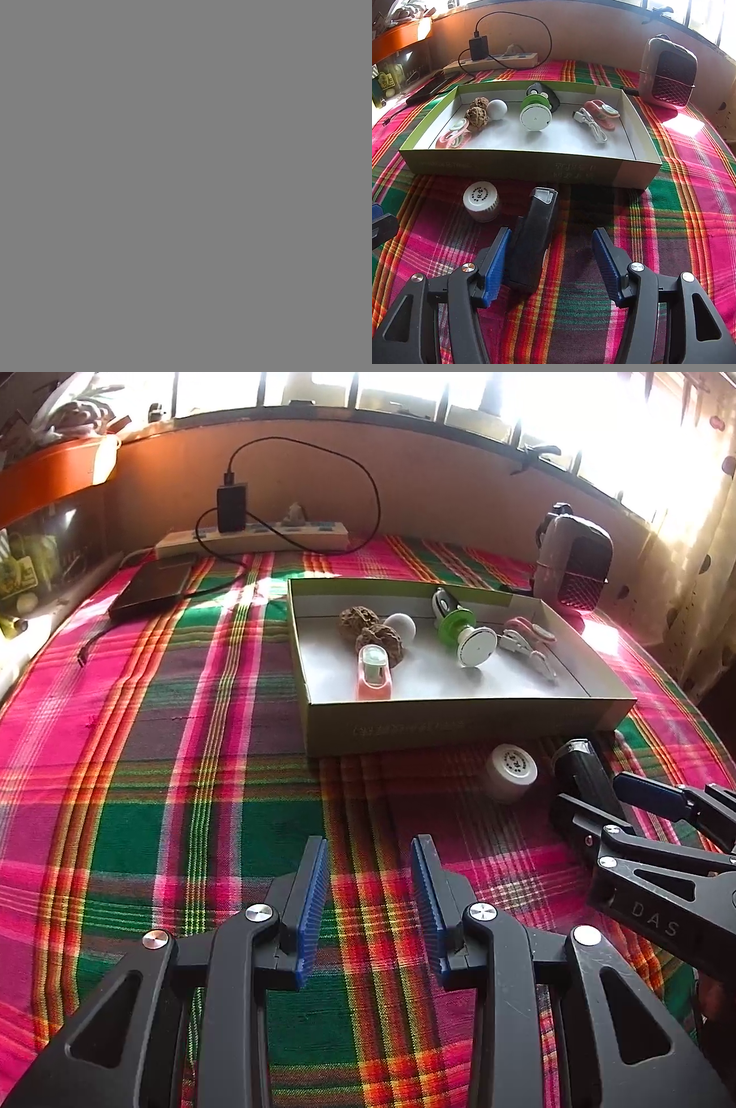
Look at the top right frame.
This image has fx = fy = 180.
### Pixel x=518, y=64 is how far from pixel x=490, y=258 (cm)? Round it.
43 centimeters.

### Has pixel x=559, y=281 got more than 20 centimeters of space between it and the camera? (Y/N)
N.

### How far away from the viewer does the black case at x=534, y=239 sit (cm)? Round it.
10 centimeters.

